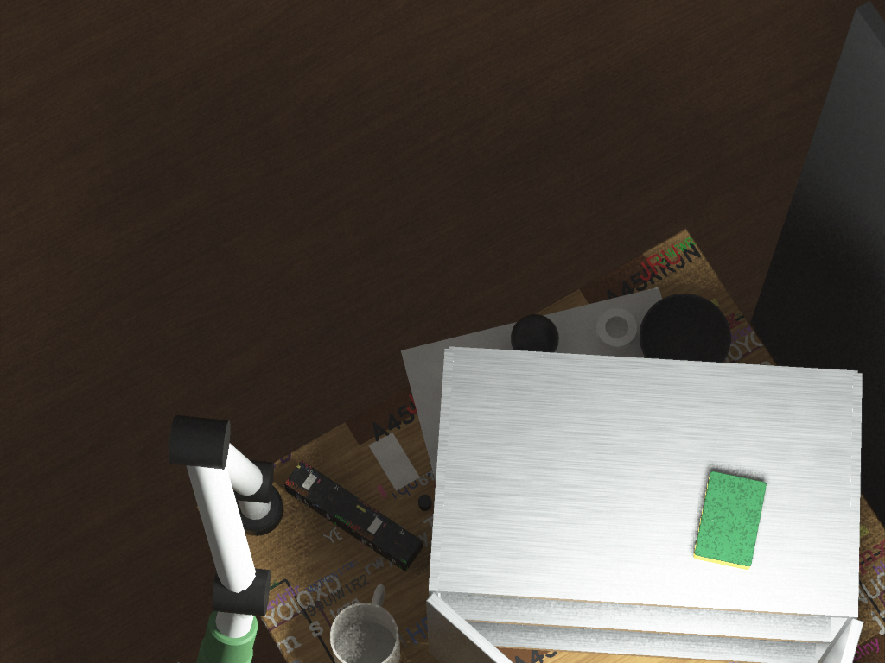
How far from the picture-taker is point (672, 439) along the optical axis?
131.64 inches

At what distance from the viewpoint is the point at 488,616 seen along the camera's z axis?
3.440m

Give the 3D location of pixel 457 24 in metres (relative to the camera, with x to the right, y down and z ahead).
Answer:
(0.027, -0.542, 4.748)

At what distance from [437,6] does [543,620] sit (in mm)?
1629

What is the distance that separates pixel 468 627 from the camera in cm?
327.3

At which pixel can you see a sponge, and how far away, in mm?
(729, 520), 3286 mm

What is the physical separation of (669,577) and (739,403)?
0.790 feet

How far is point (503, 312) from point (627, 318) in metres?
0.874

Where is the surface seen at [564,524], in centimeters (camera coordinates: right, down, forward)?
(15.1, 23.8, 331.1)

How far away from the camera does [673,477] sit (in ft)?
10.921

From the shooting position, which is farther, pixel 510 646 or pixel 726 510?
pixel 510 646

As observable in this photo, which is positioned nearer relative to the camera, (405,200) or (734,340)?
(734,340)

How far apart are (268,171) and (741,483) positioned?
1589mm

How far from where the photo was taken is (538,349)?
3.671m

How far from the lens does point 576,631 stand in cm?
359.7

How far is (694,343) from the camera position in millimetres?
3728

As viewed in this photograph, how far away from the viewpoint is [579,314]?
147.47 inches

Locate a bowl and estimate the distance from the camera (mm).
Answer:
(685, 330), 3734 mm

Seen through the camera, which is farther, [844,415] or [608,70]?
[608,70]
